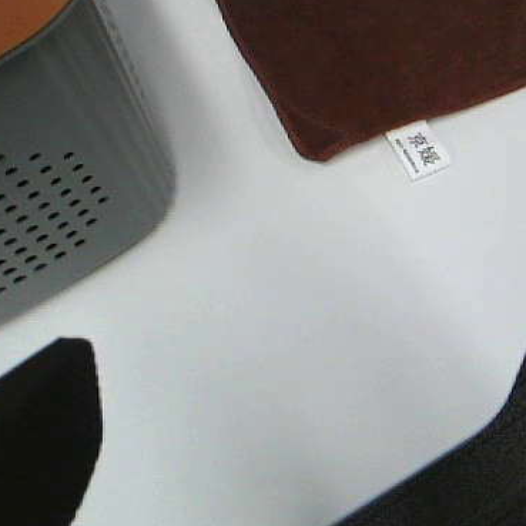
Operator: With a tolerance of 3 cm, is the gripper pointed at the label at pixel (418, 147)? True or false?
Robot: false
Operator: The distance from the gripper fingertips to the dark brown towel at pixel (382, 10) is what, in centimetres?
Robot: about 36.5 cm
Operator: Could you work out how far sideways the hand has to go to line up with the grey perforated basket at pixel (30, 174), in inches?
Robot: left 4.9 in
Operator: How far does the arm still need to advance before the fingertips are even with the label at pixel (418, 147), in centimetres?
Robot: about 28.1 cm
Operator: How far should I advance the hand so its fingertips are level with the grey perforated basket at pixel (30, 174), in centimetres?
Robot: about 17.1 cm
